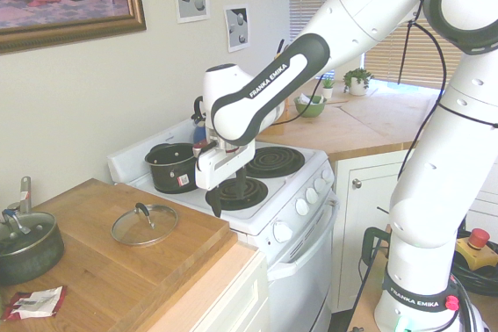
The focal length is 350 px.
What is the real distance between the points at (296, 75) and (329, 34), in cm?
8.1
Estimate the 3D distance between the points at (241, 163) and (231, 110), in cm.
25.6
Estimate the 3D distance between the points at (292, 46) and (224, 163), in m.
0.33
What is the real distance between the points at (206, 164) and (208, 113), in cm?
11.0
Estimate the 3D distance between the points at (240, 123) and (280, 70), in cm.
11.7
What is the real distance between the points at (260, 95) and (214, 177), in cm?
24.9
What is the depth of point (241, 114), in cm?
62.3
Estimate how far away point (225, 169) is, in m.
0.81
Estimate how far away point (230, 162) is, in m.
0.82
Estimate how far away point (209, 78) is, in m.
0.73
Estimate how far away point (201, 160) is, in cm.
75.0
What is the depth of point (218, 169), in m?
0.78
